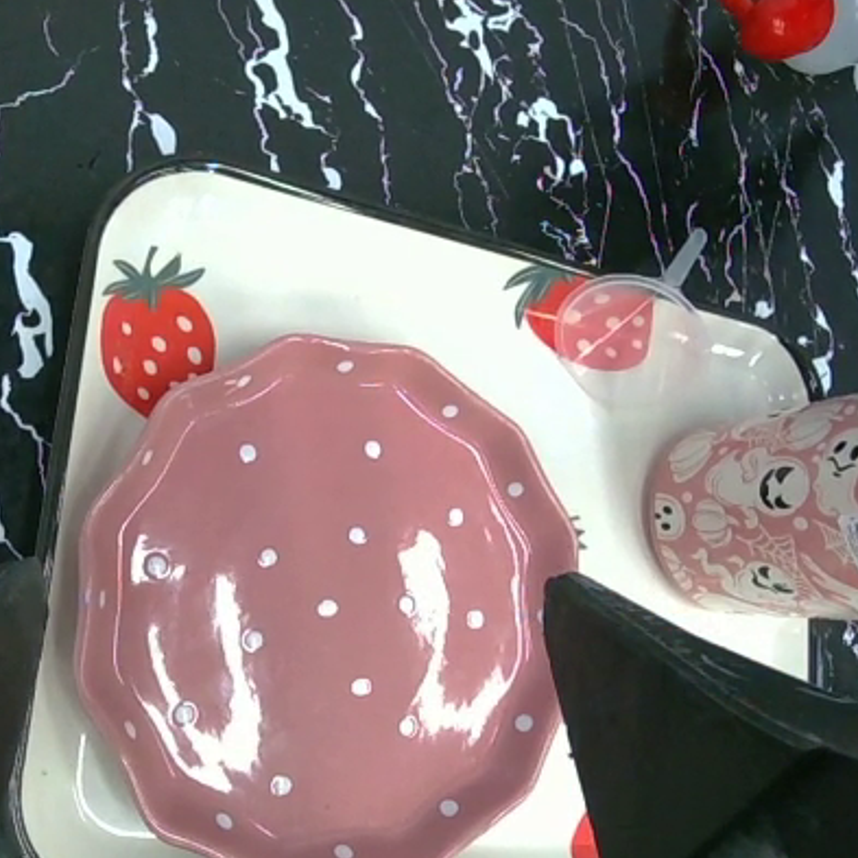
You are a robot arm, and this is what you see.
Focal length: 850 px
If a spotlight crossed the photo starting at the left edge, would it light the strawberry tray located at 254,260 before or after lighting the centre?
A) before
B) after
A) before
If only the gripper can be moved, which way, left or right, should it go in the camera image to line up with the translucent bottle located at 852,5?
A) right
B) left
A) right
